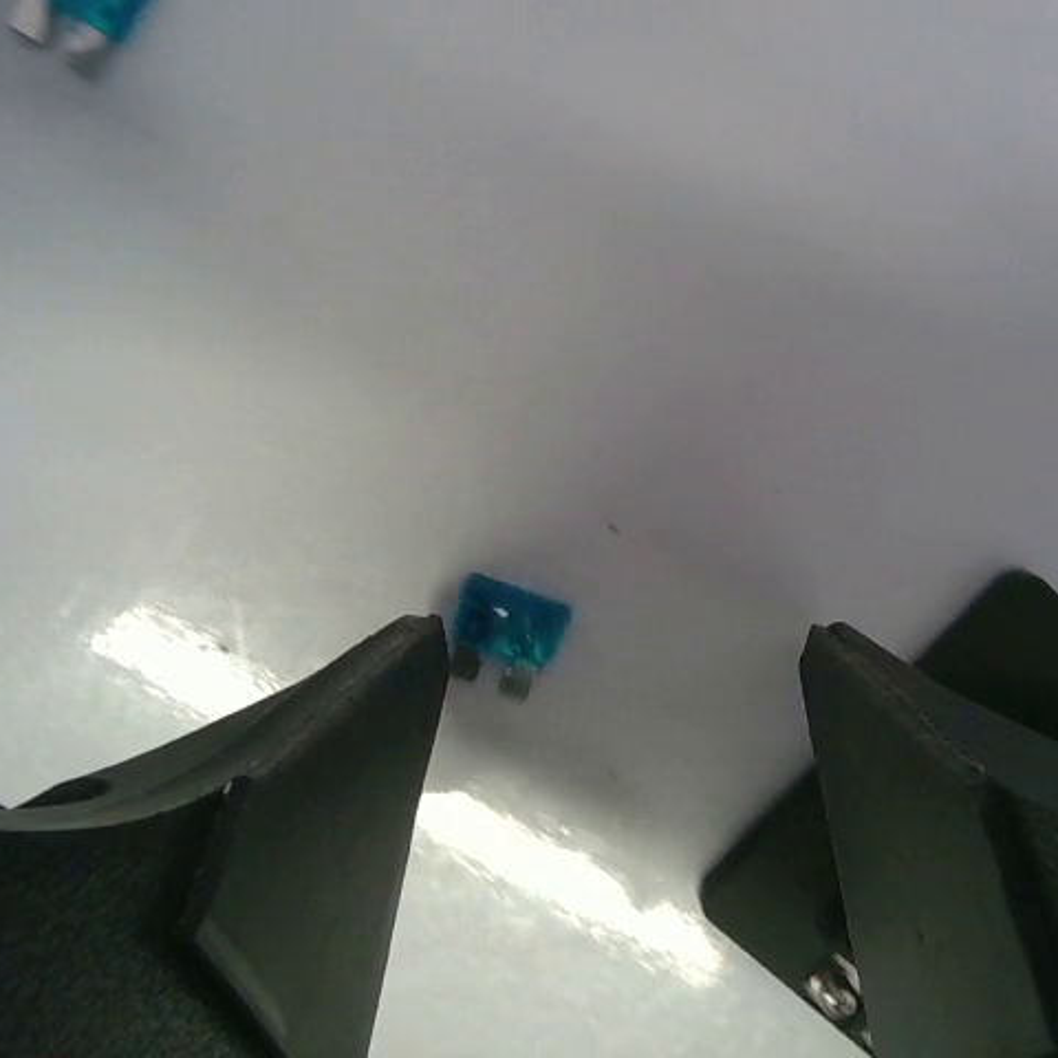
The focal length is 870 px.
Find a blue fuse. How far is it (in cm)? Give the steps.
Location: (514, 627)
Opposite edges: (455, 621), (555, 656)
Apparent size = √((555 − 455)² + (656 − 621)²) = 106 px
Physical size ≈ 1.8 cm
Depth = focal length × physical size / apparent size = 870 × 1.8 / 106 = 14.8 cm
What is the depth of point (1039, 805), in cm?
7.1
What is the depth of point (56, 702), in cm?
15.1
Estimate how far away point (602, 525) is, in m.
0.15
